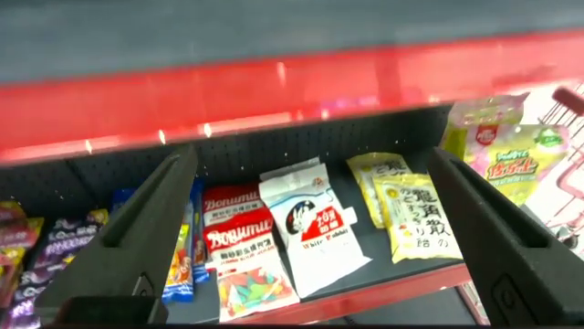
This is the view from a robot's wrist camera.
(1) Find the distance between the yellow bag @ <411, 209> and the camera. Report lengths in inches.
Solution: Estimated at 23.1 inches.
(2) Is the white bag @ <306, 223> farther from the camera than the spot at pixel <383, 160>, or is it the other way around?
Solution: I'd go with the spot at pixel <383, 160>.
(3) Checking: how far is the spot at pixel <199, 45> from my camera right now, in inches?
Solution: 7.5 inches or so.
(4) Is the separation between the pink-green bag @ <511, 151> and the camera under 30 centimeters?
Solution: No
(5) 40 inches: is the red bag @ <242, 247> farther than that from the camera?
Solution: No
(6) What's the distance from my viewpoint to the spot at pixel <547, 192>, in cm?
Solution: It's roughly 87.8 centimeters from the lens.
